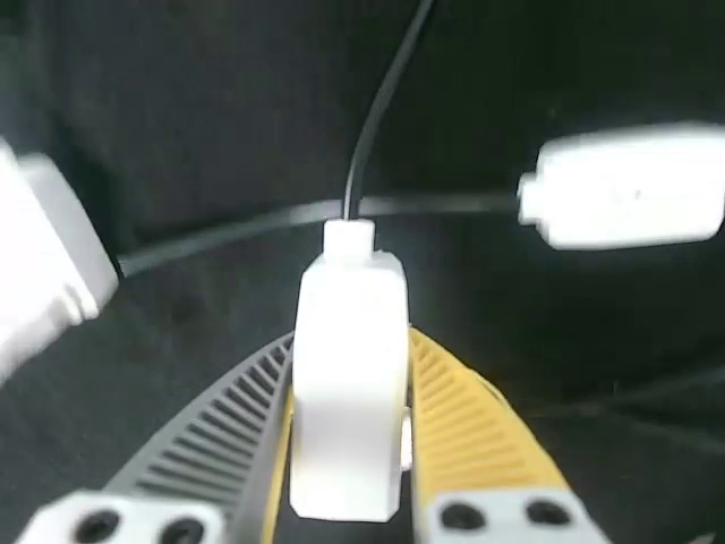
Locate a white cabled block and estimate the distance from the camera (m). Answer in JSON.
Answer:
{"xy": [346, 398], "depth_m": 0.108}

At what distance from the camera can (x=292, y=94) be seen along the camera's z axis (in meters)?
0.156

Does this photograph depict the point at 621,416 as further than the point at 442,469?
Yes

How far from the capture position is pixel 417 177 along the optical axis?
0.541 feet

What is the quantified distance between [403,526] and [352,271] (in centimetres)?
15.7

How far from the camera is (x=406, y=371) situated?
108 mm

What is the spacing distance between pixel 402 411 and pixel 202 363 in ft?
0.348

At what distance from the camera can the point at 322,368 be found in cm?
10.7

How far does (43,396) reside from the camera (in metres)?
0.198

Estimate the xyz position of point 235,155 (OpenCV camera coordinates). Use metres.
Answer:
(-0.036, -0.035, 0.163)

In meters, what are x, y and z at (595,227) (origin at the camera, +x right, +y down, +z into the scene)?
(0.073, -0.011, 0.153)

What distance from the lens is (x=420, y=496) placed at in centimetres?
8.0

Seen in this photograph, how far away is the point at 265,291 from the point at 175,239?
3.5 cm

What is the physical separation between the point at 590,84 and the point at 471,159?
40mm

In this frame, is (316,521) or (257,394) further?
(316,521)

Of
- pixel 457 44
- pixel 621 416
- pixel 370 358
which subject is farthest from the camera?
pixel 621 416

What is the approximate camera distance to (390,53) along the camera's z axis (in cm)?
15.1

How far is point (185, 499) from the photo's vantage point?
78mm
